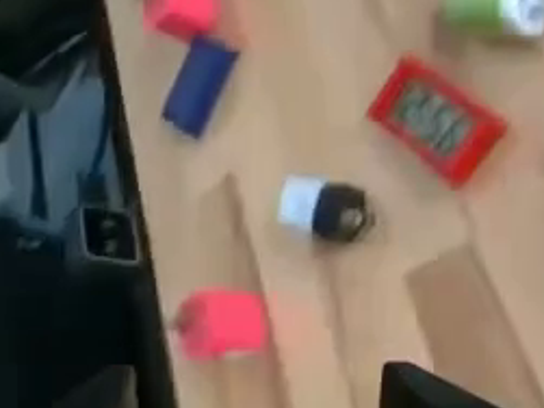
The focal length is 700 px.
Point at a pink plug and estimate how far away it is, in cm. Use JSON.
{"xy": [222, 315], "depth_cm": 39.2}
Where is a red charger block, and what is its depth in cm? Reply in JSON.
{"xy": [178, 1], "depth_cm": 46.9}
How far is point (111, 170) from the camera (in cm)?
55.5
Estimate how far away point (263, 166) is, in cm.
43.1
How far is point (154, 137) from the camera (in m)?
0.527
